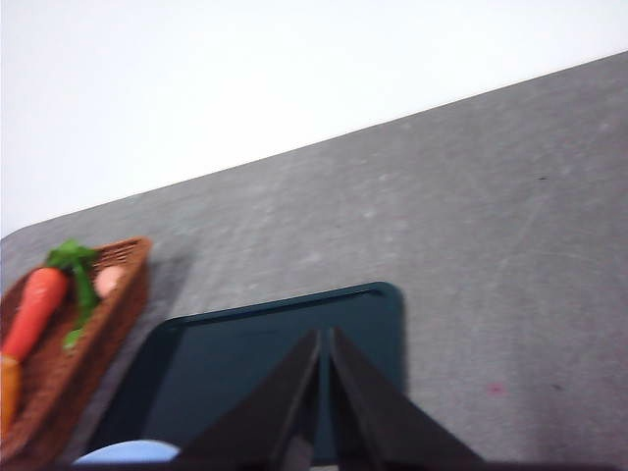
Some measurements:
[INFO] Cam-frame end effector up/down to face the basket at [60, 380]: down
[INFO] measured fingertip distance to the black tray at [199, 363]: 0.32 m
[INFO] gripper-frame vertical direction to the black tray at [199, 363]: down
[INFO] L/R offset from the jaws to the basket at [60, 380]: left: 0.22 m
